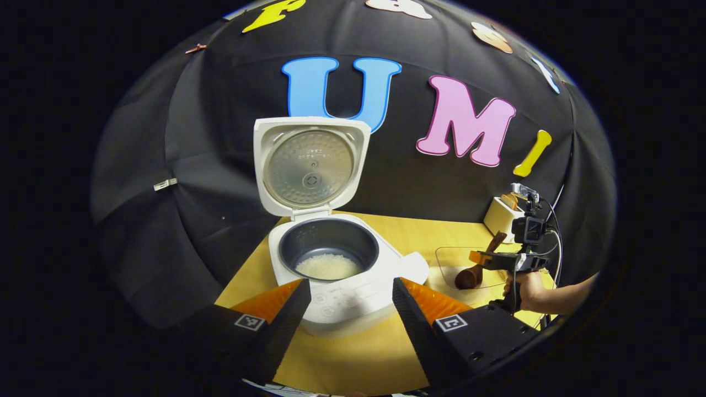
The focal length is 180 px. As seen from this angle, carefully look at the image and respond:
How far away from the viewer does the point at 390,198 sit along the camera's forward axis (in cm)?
65.3

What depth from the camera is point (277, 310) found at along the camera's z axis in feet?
0.282

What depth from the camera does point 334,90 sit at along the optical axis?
39.5cm

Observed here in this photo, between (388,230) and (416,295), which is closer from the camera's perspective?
(416,295)

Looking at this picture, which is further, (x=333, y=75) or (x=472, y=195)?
(x=472, y=195)

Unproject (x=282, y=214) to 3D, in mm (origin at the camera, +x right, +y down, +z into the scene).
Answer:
(-164, 28, 388)

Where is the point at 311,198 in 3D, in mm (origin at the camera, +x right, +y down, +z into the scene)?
(-99, -16, 410)

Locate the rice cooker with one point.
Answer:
(341, 276)

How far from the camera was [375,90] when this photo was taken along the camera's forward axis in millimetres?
391

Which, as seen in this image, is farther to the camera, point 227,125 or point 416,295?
point 227,125

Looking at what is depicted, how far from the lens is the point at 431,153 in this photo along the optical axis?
0.510 meters

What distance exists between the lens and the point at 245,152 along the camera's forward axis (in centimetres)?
52.0

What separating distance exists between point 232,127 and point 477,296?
969mm

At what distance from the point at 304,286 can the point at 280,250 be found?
0.203 m

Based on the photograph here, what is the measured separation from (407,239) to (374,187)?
245 mm

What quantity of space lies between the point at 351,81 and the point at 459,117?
34.4 centimetres

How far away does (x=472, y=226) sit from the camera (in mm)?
699

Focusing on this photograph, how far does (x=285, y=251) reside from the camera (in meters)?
0.338
